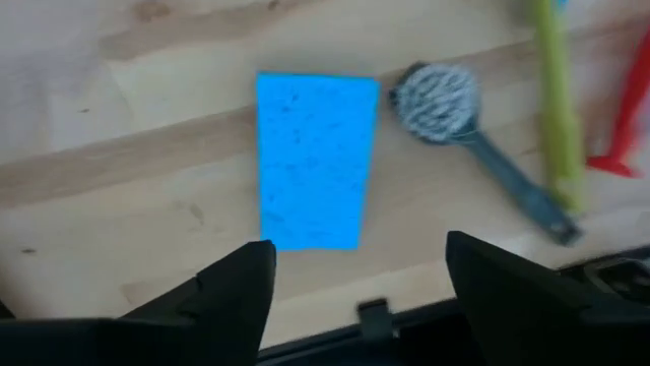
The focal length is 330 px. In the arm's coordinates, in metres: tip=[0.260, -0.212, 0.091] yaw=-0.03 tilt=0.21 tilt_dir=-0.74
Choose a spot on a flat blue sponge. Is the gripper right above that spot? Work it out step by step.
Flat blue sponge: at (317, 157)
Going straight down, the gripper lands at: (321, 149)
Offset right in the picture ≈ -0.002 m
Offset up in the picture ≈ -0.005 m
Picture right, in the arm's axes = (cos(yaw), sin(yaw)) = (cos(-0.03), sin(-0.03)) = (1.000, -0.030)
Picture up, in the arm's axes = (-sin(yaw), cos(yaw)) = (0.030, 1.000)
Move = offset right × picture right + offset up × picture up = -0.002 × (1.000, -0.030) + (-0.005) × (0.030, 1.000) = (-0.002, -0.005) m
Target = tip + move = (0.260, -0.212) + (-0.002, -0.005) = (0.258, -0.217) m
Distance to move = √((-0.002)² + (-0.005)²) = 0.005 m
Lined up (within 0.02 m)? 0.005 < 0.02, so yes
